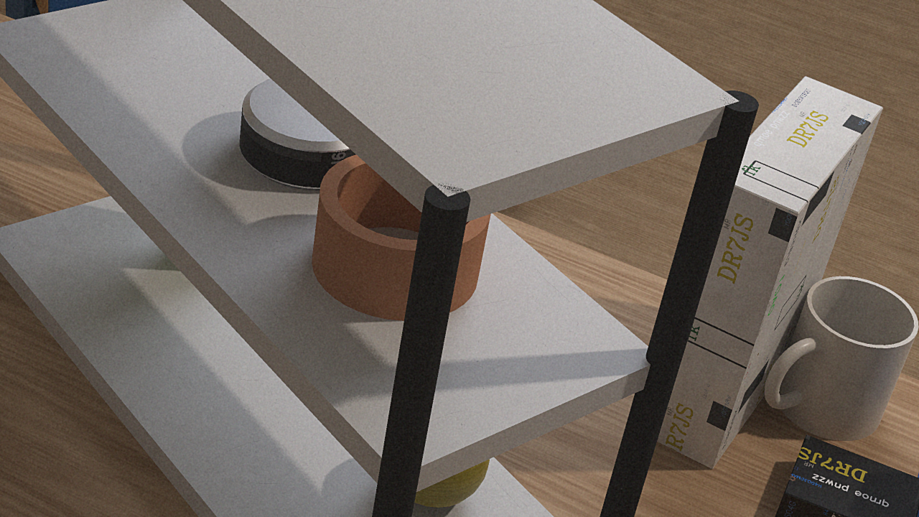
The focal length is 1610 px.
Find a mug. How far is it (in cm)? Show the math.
Pixel: (838, 367)
Edge pixels: (810, 432), (872, 282)
Size in pixels = √((872 - 810)² + (432 - 282)²) = 162 px
Real size ≈ 11.6 cm
Distance = focal length · real size / size in pixels = 1610 · 11.6 / 162 = 115.3 cm
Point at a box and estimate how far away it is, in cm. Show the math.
Pixel: (767, 261)
Edge pixels: (695, 460), (829, 86)
Size in pixels = √((829 - 695)² + (460 - 86)²) = 397 px
Real size ≈ 26.8 cm
Distance = focal length · real size / size in pixels = 1610 · 26.8 / 397 = 108.7 cm
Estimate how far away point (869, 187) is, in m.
3.17
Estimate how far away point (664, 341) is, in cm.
86.3
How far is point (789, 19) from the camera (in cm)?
369.6
